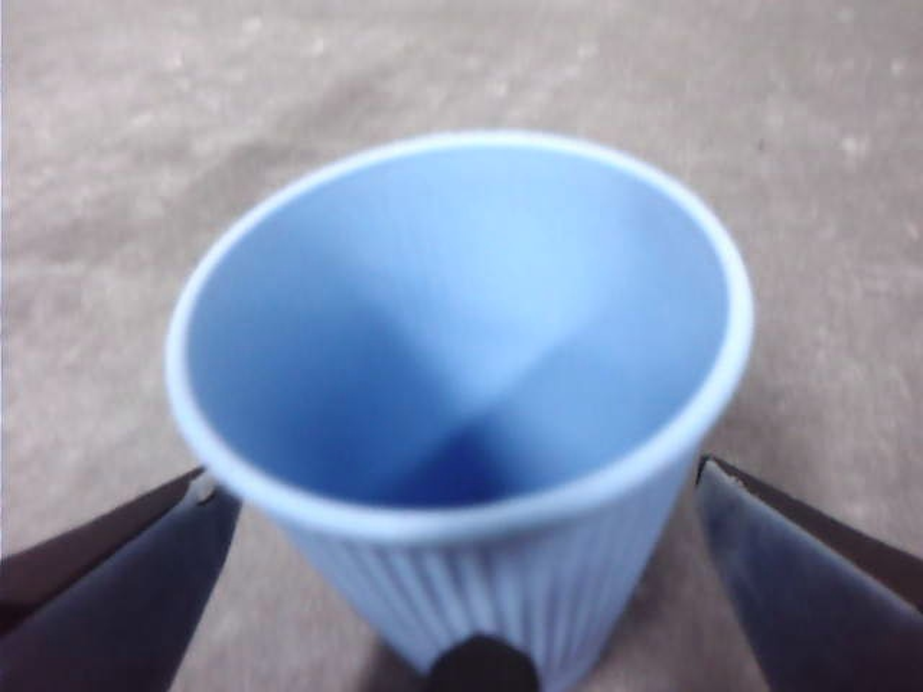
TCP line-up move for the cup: 0.1 inches left and 0.6 inches up
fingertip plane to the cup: 0.9 inches
